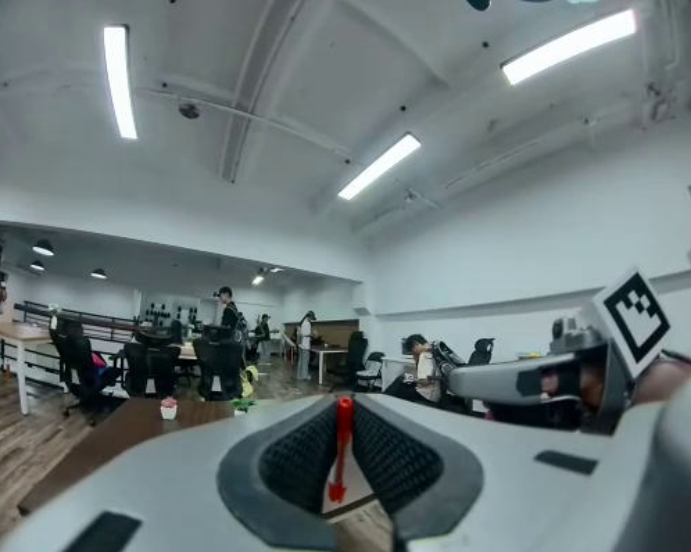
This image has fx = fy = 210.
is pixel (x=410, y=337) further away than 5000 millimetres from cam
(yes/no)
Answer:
no
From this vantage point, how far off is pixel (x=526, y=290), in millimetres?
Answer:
1998 millimetres
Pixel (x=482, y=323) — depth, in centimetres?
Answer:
245.6 centimetres
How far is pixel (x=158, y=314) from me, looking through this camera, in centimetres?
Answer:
387.0 centimetres
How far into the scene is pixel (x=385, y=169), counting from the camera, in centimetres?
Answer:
220.2 centimetres
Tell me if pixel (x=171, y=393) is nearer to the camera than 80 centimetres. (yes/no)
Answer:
no
